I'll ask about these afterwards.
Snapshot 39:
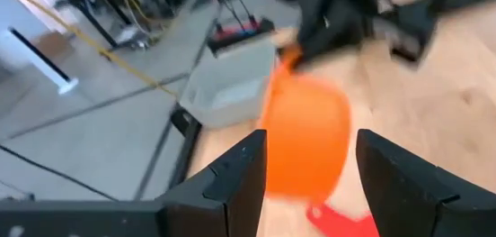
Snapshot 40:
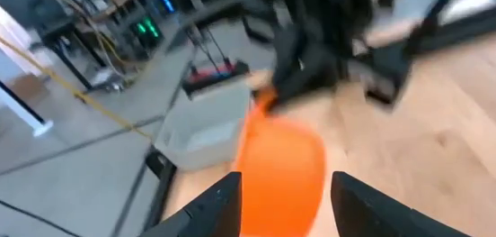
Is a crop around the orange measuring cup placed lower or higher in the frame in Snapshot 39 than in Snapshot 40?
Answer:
Higher.
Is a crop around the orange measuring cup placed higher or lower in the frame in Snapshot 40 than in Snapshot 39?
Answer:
Lower.
